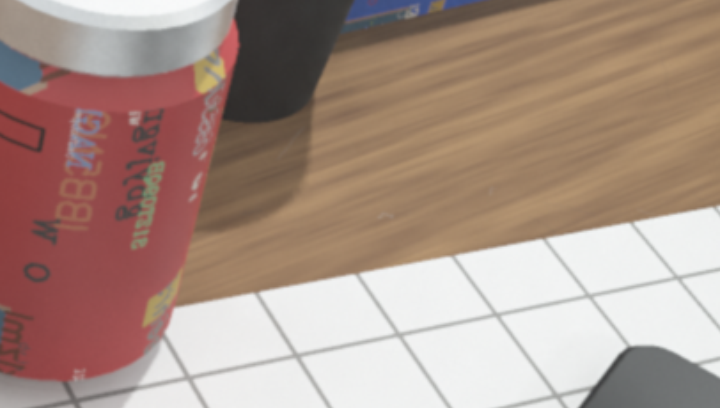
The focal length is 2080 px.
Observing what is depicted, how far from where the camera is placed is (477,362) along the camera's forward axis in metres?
0.490

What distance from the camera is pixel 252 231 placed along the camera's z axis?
511 mm

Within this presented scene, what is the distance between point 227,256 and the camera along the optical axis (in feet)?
1.646

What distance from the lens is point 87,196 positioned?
412 millimetres

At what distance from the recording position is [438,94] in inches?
22.58

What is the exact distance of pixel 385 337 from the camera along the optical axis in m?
0.489
